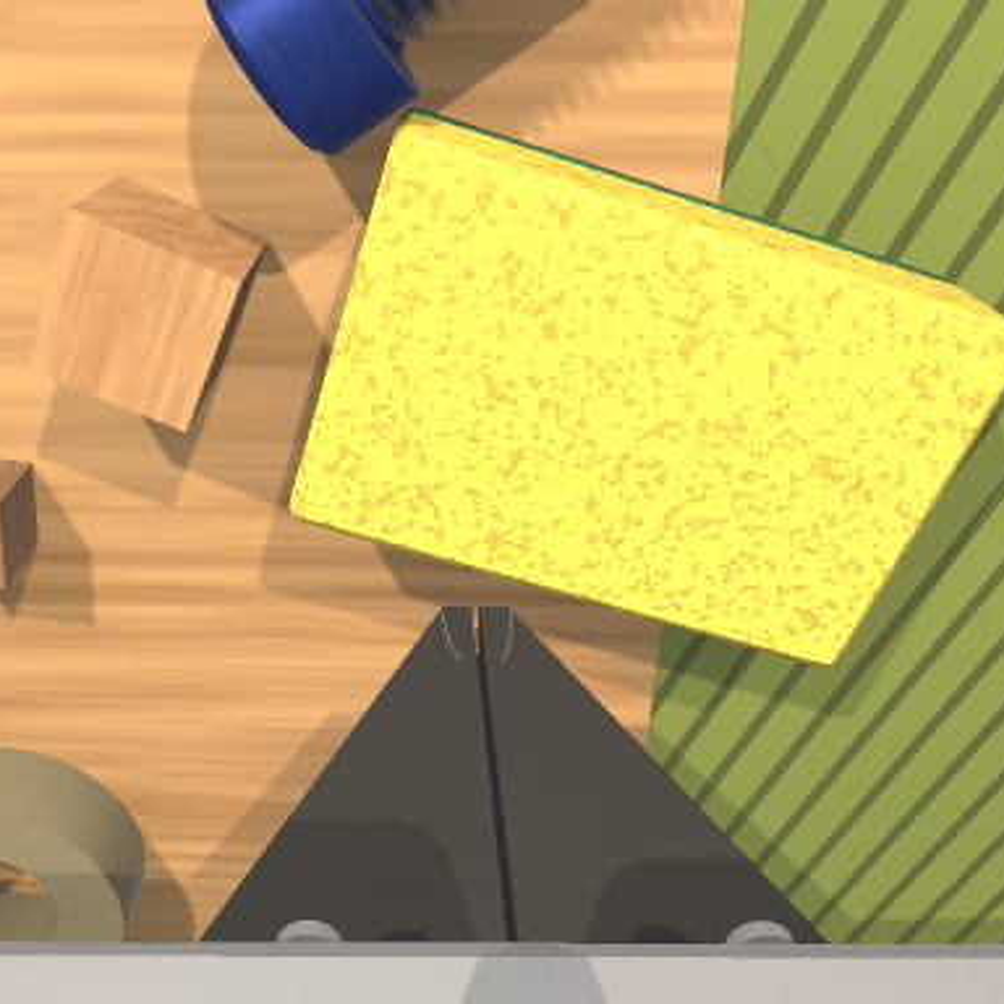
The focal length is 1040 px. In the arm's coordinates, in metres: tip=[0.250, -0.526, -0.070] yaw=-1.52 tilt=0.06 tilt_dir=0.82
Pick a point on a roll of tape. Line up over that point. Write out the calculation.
Roll of tape: pixel (6, 824)
Where the gripper would land: (470, 537)
Gap right in the image ≈ -0.094 m
Gap up in the image ≈ -0.077 m
Image right, in the arm's axes = (cos(yaw), sin(yaw)) = (cos(-1.52), sin(-1.52)) = (0.051, -0.999)
Image up, in the arm's axes = (-sin(yaw), cos(yaw)) = (0.999, 0.051)
Move = gap right · image right + gap up · image up = -0.094 · (0.051, -0.999) + (-0.077) · (0.999, 0.051) = (-0.082, 0.090) m
New position = tip + move = (0.250, -0.526) + (-0.082, 0.090) = (0.168, -0.436) m
Distance to move = √((-0.082)² + 0.090²) = 0.122 m
Already lined up (within 0.02 m)? 0.122 ≥ 0.02, so no
